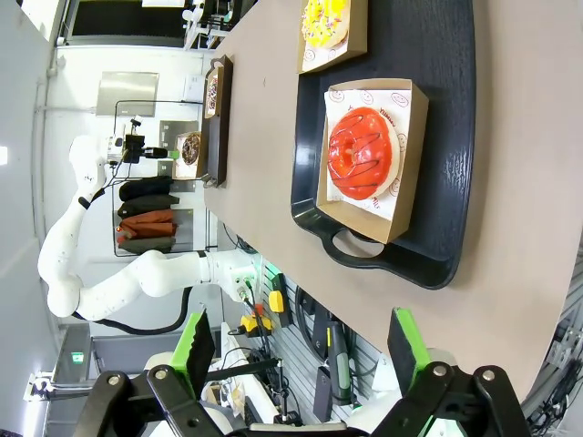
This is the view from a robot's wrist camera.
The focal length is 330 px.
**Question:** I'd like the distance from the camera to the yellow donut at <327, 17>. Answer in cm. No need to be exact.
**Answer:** 34 cm

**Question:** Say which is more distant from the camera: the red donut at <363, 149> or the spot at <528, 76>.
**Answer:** The red donut at <363, 149>

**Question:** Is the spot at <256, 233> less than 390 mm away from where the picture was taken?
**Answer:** No

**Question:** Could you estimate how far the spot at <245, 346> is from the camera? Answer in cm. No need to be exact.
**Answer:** 116 cm

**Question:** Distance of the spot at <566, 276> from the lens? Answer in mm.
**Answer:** 168 mm

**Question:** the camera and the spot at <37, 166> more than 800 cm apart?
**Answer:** No

